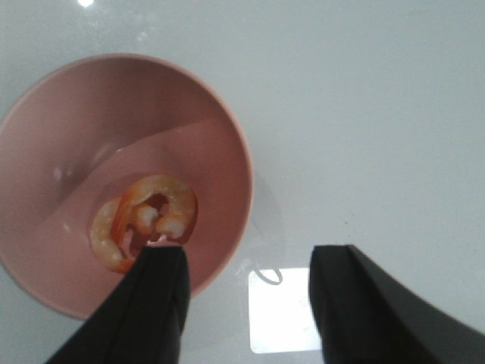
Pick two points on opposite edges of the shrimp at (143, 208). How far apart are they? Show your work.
Real span ≈ 4.8 cm
Edge pixels: (116, 212), (195, 203)
Apparent span = √((195 - 116)² + (212 - 203)²) = 80 px
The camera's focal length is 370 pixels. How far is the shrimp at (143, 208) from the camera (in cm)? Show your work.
Distance = focal length · real span / apparent span = 370 · 4.8 / 80 = 22.2 cm
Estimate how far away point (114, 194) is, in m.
0.239
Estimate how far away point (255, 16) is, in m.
0.266
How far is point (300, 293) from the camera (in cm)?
25.2
